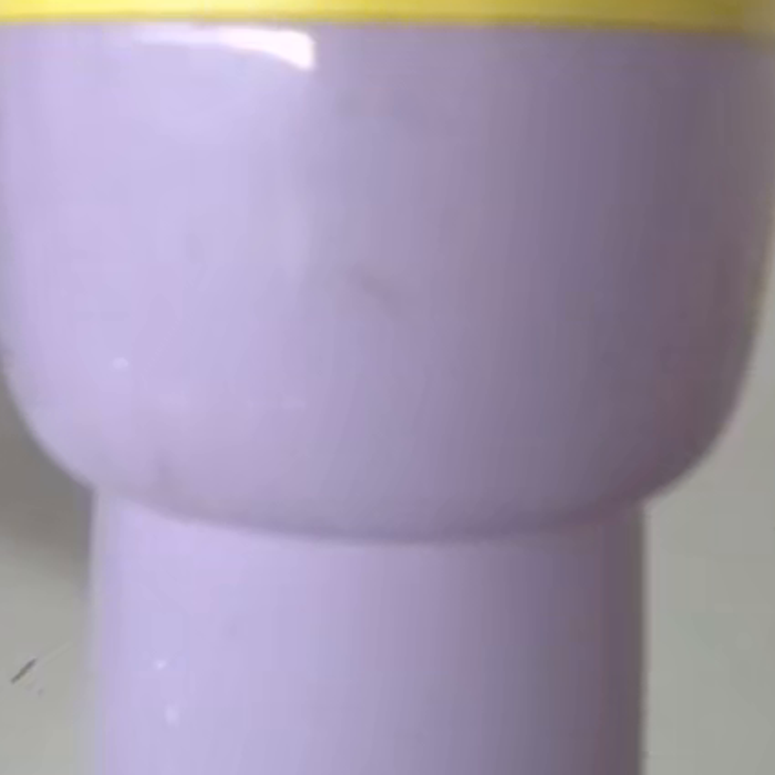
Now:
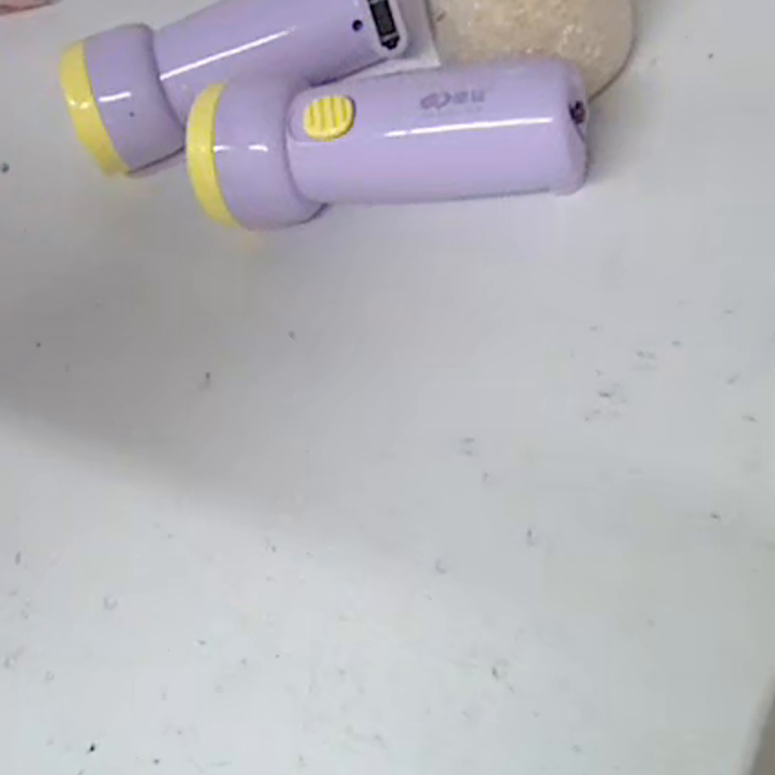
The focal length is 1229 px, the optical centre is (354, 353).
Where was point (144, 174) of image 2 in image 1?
hidden
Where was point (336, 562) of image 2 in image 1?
hidden
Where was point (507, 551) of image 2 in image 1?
hidden
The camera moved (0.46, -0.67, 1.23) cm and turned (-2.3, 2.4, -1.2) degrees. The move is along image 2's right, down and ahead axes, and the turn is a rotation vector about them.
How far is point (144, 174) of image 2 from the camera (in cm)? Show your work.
Same point in image 1: hidden, so can't triangulate
Depth by eye ≈ 45.0 cm
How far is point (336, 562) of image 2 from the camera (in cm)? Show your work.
Same point in image 1: hidden, so can't triangulate
Depth by eye ≈ 32.9 cm
